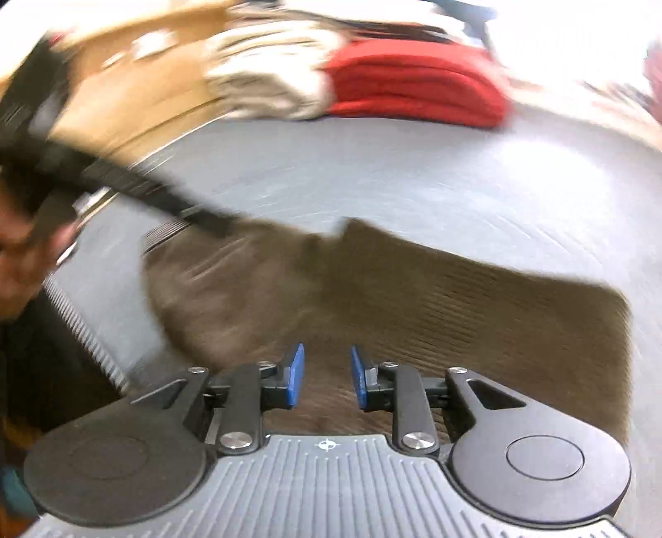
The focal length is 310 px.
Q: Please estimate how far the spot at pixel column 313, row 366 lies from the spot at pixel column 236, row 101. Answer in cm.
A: It's about 122.3 cm.
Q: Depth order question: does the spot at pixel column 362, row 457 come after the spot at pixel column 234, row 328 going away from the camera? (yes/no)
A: no
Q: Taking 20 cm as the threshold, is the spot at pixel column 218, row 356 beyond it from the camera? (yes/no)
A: yes
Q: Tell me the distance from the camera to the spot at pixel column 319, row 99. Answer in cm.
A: Around 94.2 cm.
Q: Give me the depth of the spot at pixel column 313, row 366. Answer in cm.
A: 29.9 cm from the camera.
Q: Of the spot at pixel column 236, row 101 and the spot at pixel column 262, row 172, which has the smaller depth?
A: Pretty sure it's the spot at pixel column 262, row 172.
